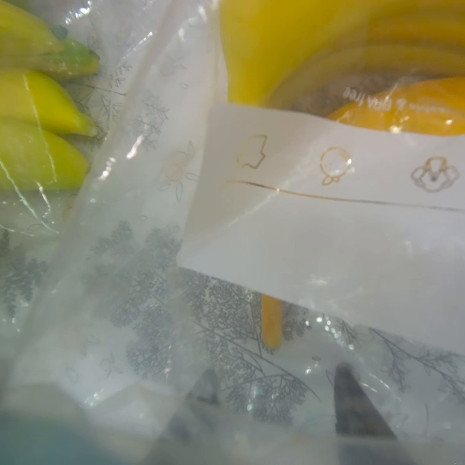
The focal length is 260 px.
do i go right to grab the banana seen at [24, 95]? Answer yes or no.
No

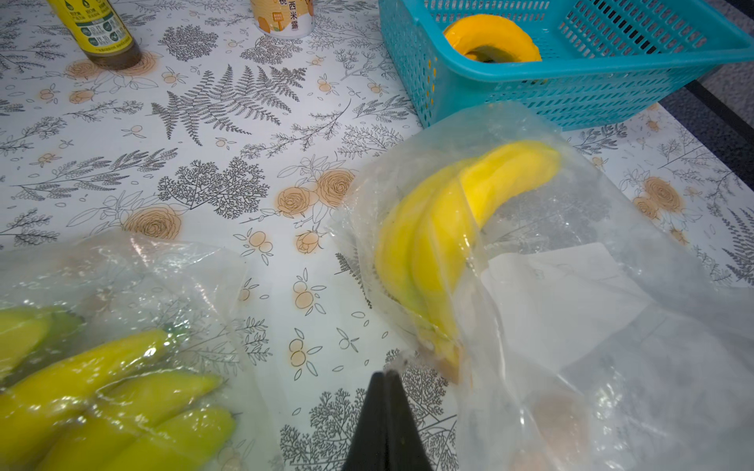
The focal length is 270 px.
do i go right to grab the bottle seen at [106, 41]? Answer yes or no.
No

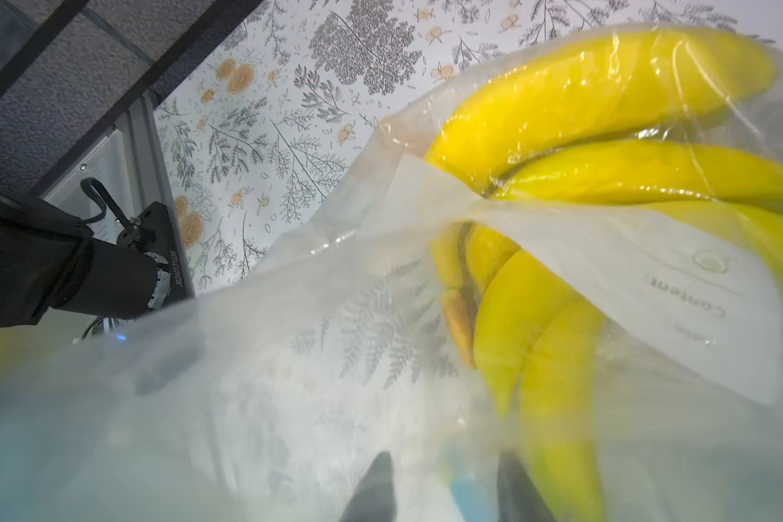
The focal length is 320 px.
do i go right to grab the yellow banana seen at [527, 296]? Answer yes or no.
Yes

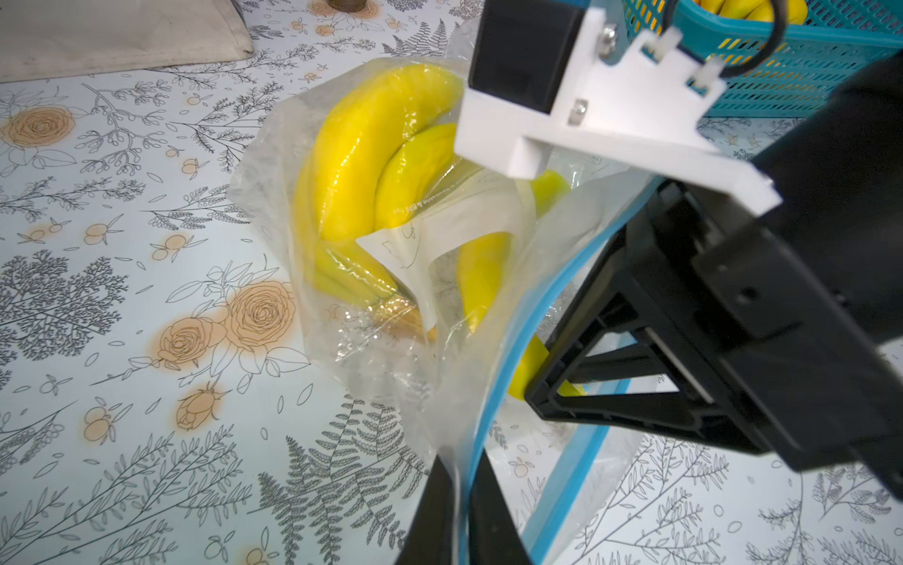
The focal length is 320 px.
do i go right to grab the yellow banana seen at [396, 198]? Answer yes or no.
No

